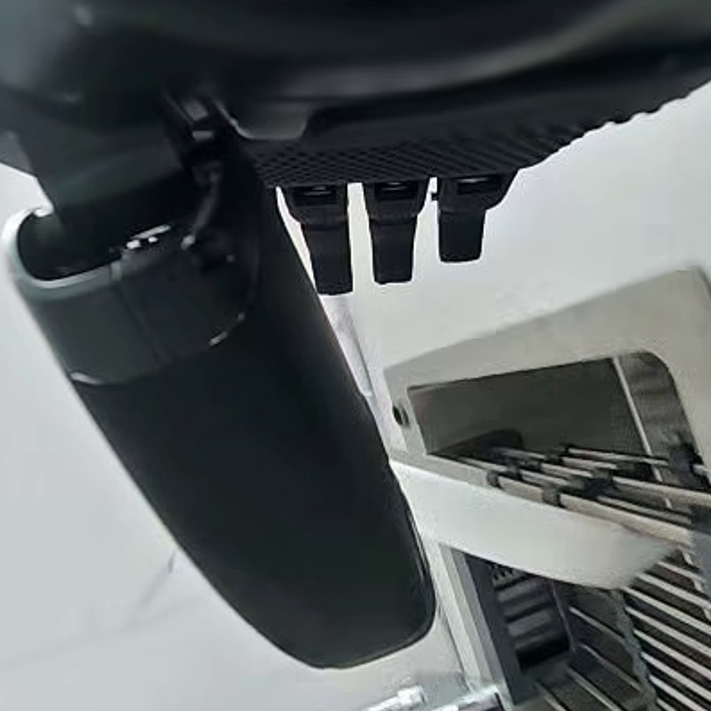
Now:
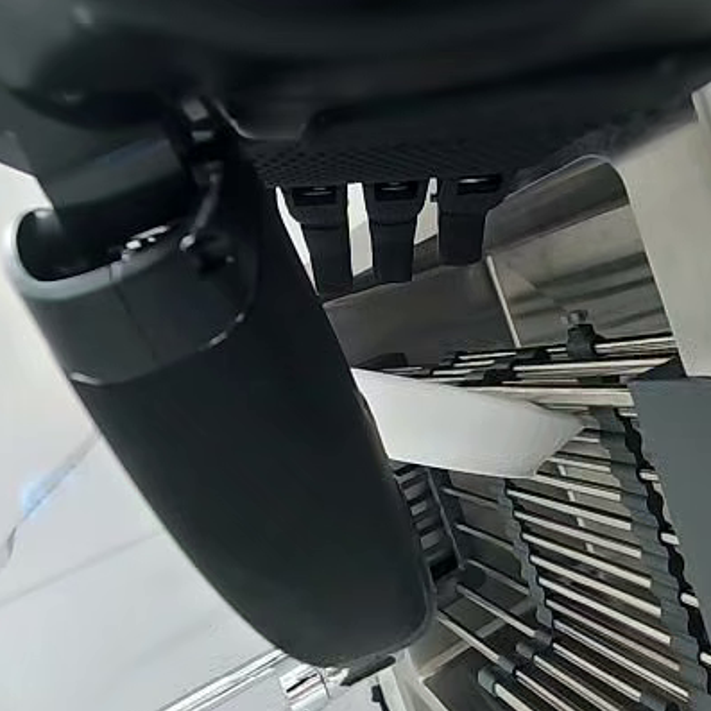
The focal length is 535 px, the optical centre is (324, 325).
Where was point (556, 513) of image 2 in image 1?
[662, 613]
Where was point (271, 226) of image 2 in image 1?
on the gripper
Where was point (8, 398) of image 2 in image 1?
hidden
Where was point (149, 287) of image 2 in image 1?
on the gripper
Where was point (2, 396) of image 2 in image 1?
hidden
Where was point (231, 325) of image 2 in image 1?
on the gripper
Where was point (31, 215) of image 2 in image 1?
on the gripper
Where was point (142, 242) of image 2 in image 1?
on the gripper
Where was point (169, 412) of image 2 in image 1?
on the gripper
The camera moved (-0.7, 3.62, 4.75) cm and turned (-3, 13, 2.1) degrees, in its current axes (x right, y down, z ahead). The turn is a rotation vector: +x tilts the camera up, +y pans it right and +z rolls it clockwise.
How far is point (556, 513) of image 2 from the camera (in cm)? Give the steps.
Match in image 1: (662, 613)
Lens distortion: small
Without the rotation = (662, 613) rotated by (3, -13, -2.1) degrees = (514, 541)
Disparity in x = 514 - 556 = -42 px
Pixels from centre = 514 - 324 = 190 px
Depth = (focal length · move right - pixels from centre · move ahead) / disparity = (535 · (-0.7) - 190 · 4.75) / (-42) = (-374.5 - 902.5) / (-42) = -1277 / (-42) = 30.4 cm
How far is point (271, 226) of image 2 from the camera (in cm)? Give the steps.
Match in image 1: it moves with the camera, so can't triangulate
Depth by eye ≈ 5.8 cm
